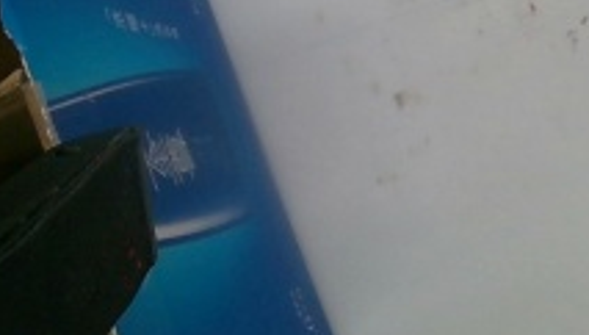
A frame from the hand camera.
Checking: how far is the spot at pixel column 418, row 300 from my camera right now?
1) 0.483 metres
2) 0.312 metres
2) 0.312 metres
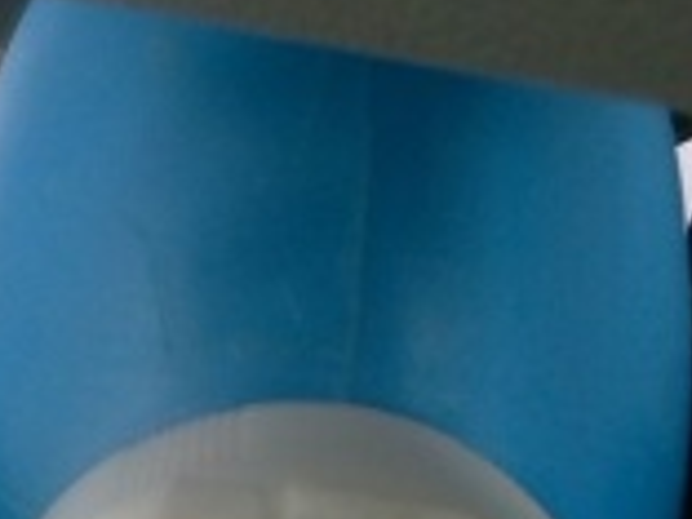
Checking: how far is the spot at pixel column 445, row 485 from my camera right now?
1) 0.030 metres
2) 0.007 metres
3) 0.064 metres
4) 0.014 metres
3) 0.064 metres
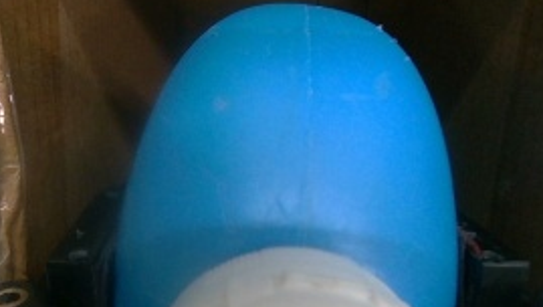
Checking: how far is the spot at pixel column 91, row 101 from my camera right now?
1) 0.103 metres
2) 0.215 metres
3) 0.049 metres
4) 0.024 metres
1) 0.103 metres
